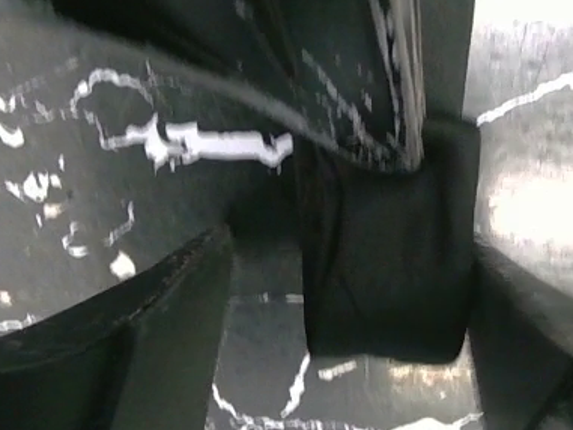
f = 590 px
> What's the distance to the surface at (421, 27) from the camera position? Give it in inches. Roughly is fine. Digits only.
5
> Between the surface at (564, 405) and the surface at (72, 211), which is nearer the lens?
surface at (564, 405)
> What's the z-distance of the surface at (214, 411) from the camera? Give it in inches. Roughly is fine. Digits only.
7
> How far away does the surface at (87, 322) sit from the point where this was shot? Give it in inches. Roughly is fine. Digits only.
4
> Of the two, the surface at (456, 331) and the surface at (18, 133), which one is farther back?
surface at (18, 133)
